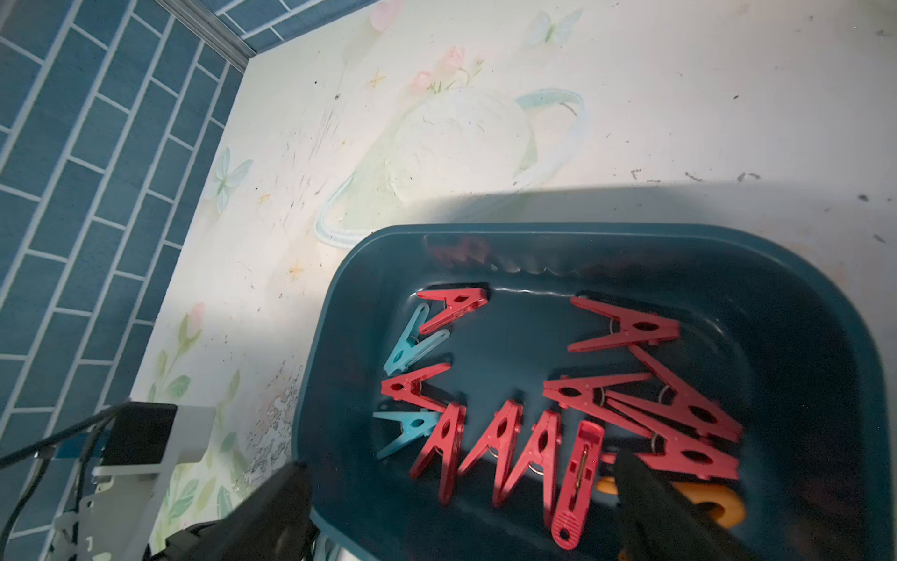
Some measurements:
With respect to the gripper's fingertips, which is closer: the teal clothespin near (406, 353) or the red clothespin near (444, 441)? red clothespin
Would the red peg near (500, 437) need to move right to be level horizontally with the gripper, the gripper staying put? No.
